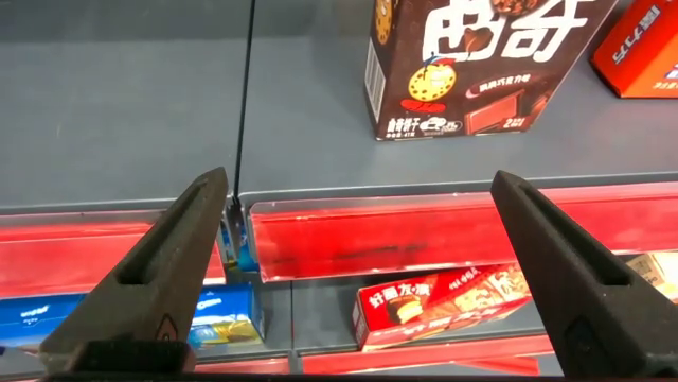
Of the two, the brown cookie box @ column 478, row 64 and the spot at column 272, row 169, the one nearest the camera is the brown cookie box @ column 478, row 64.
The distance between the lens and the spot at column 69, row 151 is 180mm.
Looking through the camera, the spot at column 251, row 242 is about 170mm away.
